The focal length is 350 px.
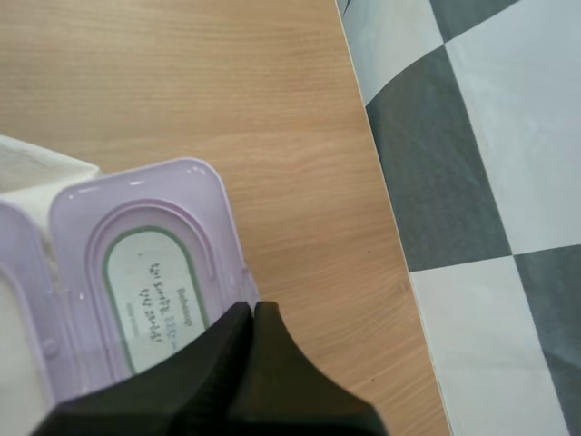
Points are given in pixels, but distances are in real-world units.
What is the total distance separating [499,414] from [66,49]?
38.0cm

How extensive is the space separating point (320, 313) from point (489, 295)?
0.408 ft

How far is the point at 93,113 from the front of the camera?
0.677 ft

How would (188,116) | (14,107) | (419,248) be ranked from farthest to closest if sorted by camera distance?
1. (419,248)
2. (188,116)
3. (14,107)

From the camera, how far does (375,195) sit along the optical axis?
11.55 inches

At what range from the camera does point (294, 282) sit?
0.803 ft

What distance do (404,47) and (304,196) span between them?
0.475 ft

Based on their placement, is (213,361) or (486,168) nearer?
(213,361)

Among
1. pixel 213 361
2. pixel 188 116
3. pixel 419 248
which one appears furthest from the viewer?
pixel 419 248

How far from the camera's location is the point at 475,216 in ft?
0.834

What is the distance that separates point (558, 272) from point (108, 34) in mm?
323

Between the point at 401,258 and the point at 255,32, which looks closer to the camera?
the point at 255,32

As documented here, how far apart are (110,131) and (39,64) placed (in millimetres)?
51

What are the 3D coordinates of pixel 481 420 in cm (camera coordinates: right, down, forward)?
(14.4, 15.2, 26.6)

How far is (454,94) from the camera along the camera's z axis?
253mm

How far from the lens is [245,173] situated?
0.800 feet

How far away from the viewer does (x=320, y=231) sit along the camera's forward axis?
0.860 ft

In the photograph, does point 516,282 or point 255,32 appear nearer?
point 516,282

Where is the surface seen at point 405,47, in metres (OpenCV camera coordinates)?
(0.089, -0.138, 0.277)

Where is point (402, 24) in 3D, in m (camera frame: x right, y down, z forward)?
(0.087, -0.156, 0.276)

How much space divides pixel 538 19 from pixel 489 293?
7.08 inches

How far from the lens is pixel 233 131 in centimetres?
24.6

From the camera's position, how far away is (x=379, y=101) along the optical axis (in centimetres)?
30.2
